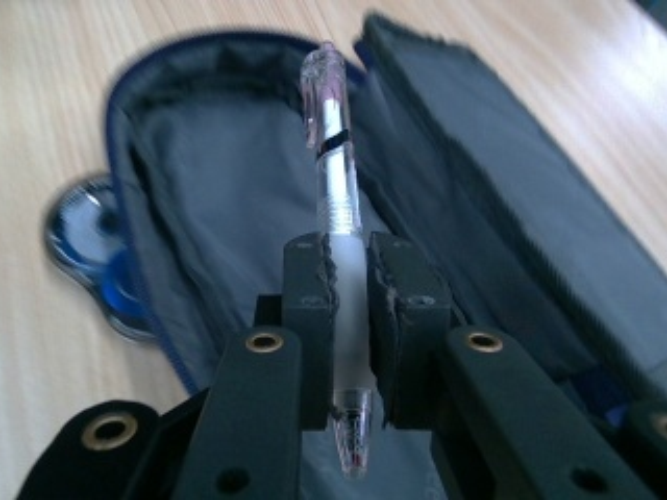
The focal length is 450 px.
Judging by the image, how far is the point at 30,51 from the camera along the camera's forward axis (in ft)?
0.726

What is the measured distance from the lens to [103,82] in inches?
8.68

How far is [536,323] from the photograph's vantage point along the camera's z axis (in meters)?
0.173

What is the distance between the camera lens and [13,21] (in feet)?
0.750

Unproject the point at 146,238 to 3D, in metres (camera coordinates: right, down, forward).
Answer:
(-0.068, -0.004, 0.161)

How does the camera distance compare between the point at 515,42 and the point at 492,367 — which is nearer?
the point at 492,367

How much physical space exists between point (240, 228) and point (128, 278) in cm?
4.8

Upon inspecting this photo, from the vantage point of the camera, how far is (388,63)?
0.198m

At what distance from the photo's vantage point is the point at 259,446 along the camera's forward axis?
52 mm

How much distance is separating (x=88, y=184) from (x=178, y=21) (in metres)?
0.123

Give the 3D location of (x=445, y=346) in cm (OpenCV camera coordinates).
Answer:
(1.7, 1.5, 7.2)

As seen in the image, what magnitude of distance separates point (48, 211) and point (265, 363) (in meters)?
0.160

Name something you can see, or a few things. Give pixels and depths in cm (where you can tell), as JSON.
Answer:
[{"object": "case", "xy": [213, 209], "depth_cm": 18.6}, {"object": "pen", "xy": [334, 176]}]

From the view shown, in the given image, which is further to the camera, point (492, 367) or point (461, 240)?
point (461, 240)

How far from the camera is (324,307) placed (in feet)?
0.254

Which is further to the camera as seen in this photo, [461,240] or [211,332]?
[461,240]

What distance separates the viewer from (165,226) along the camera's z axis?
17.1 centimetres

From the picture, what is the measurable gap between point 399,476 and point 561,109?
232mm
